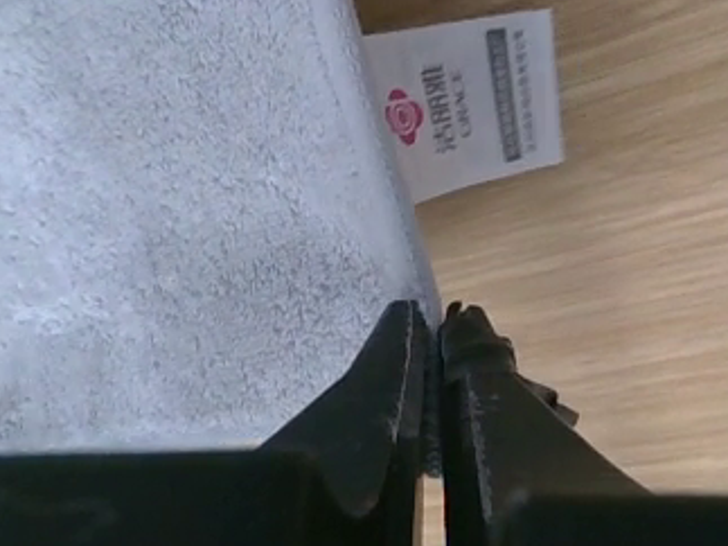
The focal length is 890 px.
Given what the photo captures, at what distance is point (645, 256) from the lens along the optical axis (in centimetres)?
17.8

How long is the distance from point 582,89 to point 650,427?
0.275 ft

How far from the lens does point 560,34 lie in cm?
16.0

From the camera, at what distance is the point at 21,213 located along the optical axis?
0.225m

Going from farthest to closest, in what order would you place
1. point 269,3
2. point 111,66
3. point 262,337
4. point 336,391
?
1. point 262,337
2. point 111,66
3. point 269,3
4. point 336,391

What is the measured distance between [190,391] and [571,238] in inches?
4.20

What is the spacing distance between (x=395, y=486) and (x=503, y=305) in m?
0.125

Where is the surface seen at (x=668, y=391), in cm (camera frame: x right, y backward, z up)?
(6.8, -19.4, -2.7)

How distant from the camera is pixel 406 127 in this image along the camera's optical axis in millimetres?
177

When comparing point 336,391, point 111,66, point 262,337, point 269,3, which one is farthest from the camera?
point 262,337

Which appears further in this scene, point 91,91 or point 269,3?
point 91,91

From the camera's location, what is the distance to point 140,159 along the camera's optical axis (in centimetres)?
20.3

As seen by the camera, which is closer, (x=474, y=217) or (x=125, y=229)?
(x=474, y=217)

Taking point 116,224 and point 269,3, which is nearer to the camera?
point 269,3

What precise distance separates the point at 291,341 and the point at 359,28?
0.078 meters

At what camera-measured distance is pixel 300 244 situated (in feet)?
0.646

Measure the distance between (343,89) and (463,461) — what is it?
104 millimetres

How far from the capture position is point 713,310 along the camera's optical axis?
7.06 inches

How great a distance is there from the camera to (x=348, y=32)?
0.166 meters

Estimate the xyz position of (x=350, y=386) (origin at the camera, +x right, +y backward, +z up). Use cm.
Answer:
(-0.1, -10.6, -1.3)

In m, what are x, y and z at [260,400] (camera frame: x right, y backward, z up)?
(-0.025, -0.223, -0.031)

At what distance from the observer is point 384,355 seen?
0.118m

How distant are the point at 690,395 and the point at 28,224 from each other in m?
0.164
